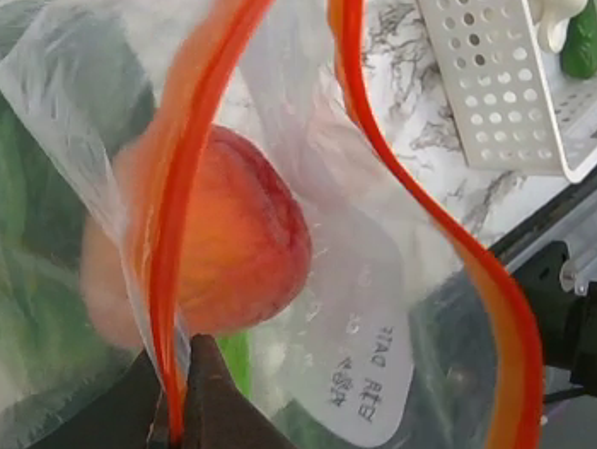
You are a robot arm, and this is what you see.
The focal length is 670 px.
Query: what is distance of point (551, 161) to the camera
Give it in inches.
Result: 19.5
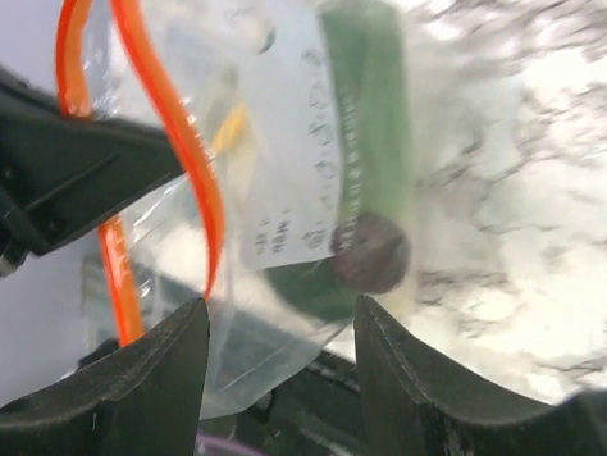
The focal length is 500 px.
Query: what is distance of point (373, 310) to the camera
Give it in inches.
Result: 5.1
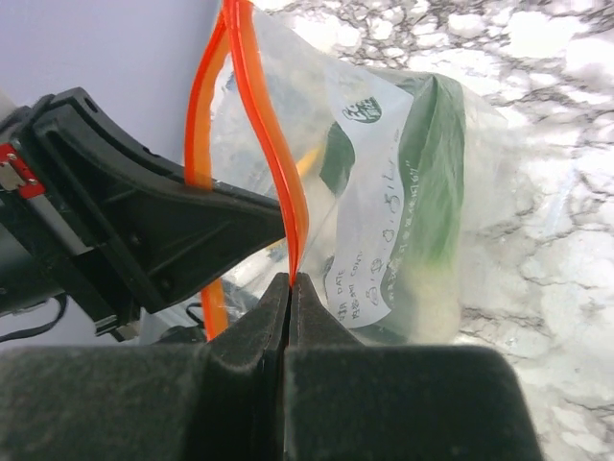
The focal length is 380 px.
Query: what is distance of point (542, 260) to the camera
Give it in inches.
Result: 13.0
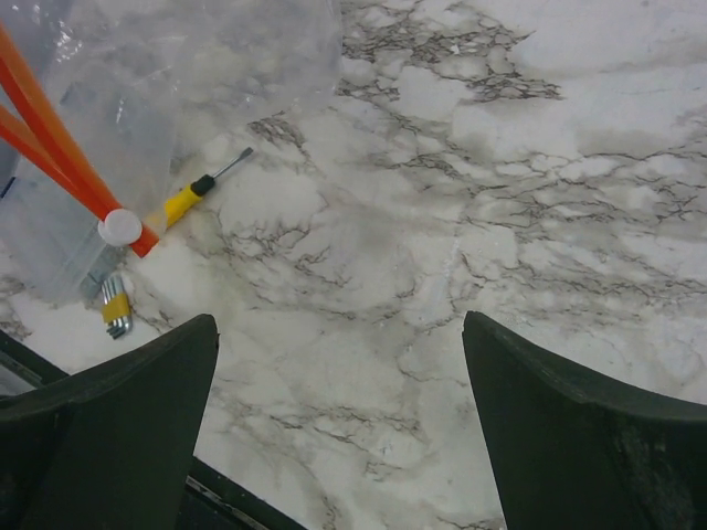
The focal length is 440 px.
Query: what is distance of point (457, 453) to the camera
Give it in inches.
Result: 12.2
